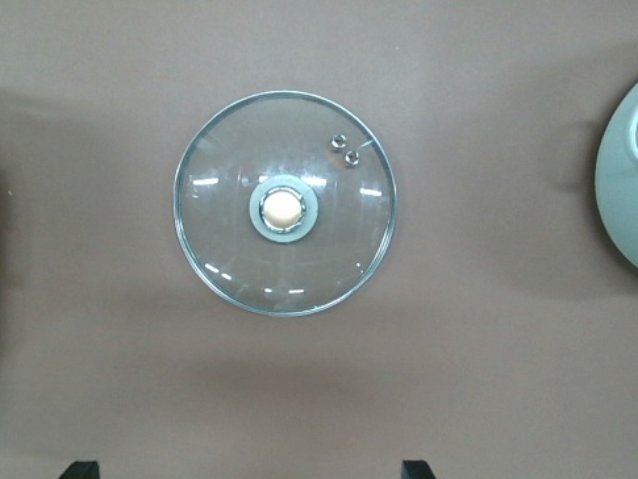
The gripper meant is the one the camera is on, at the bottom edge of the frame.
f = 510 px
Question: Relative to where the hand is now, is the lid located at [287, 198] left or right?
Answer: Right

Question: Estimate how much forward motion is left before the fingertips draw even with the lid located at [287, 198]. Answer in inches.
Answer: Approx. 13.8 inches

